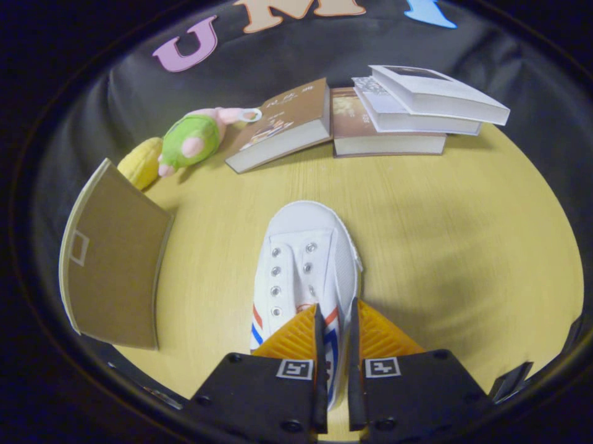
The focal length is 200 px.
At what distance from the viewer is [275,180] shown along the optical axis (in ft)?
0.942

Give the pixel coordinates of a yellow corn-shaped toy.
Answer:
[141, 161]

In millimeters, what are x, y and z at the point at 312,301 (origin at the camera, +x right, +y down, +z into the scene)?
(9, 65, 135)

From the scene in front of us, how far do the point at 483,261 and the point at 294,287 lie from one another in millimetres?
196

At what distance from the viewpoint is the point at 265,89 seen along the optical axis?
58.2cm

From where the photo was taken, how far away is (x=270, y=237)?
0.180 meters

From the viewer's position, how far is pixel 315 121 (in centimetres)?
22.7

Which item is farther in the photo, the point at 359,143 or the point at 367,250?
the point at 359,143

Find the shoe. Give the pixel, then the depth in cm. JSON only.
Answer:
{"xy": [307, 265], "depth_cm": 15.2}

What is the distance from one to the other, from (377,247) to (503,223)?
6.99 inches

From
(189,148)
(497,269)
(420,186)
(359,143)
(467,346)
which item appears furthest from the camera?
(189,148)

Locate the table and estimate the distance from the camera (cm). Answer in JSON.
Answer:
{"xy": [463, 246], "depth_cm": 16.0}

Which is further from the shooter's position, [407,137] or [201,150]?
[201,150]

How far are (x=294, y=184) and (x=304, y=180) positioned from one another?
0.015 meters

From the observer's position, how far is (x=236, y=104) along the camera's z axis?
0.641 metres

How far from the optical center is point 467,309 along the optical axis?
0.123 meters

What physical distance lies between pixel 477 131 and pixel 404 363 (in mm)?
348

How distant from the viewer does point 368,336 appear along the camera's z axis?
0.294 feet

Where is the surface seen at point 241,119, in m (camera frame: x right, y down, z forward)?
(-0.118, -0.224, 0.336)

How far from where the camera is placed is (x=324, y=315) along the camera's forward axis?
0.408 feet
